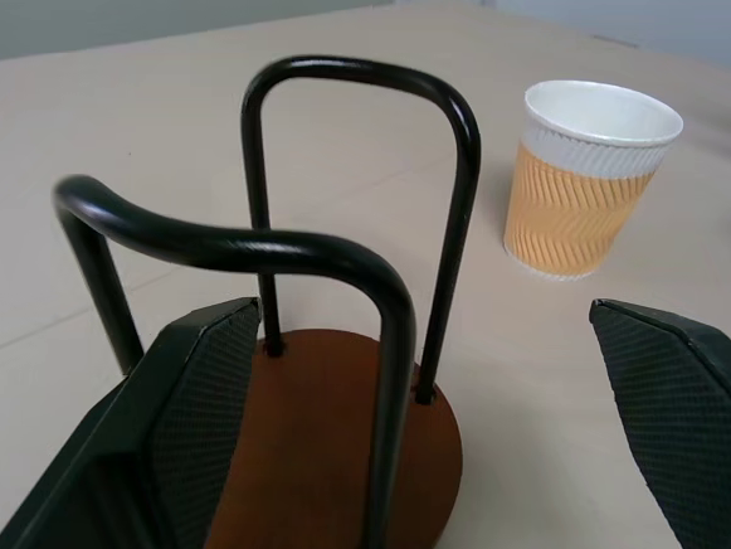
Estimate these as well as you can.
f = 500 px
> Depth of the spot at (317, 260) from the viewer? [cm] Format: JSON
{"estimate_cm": 7.2}
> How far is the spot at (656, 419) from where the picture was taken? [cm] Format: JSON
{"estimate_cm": 7.8}
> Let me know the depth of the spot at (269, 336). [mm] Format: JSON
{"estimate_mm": 187}
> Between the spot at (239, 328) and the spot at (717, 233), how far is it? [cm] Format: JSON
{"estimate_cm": 32.0}
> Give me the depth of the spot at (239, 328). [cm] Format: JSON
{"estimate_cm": 8.9}
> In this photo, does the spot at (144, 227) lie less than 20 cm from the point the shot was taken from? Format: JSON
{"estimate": true}
